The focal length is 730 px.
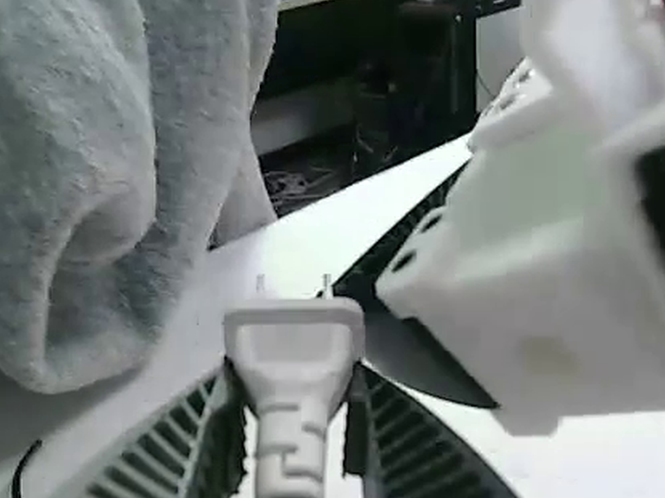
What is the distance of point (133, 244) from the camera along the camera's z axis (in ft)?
1.178

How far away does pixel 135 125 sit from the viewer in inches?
13.19

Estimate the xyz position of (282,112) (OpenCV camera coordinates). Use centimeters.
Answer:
(-15.9, -43.5, 230.8)

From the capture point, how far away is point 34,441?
12.99 inches

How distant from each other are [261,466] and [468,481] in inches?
1.30

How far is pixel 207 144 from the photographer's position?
409 millimetres

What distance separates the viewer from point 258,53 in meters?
0.432

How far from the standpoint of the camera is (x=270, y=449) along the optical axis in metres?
0.115

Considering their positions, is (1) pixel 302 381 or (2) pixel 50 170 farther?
(2) pixel 50 170

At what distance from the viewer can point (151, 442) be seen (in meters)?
0.102

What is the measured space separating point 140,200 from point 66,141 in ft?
0.156

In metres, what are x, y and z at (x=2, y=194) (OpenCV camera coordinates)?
(-0.143, -0.024, 0.307)

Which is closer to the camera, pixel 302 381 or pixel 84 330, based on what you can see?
pixel 302 381

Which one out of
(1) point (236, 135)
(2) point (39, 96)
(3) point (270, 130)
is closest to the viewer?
(2) point (39, 96)

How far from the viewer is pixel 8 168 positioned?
1.006 ft

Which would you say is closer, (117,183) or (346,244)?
(117,183)

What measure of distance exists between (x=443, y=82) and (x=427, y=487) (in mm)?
2001

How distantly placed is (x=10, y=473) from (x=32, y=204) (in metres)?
0.119

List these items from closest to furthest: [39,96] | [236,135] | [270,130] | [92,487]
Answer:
[92,487] < [39,96] < [236,135] < [270,130]

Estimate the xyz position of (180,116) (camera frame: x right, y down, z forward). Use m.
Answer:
(-0.084, -0.073, 0.396)

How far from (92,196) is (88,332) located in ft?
0.277

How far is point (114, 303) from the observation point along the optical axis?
0.386 metres

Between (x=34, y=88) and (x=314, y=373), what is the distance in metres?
0.242
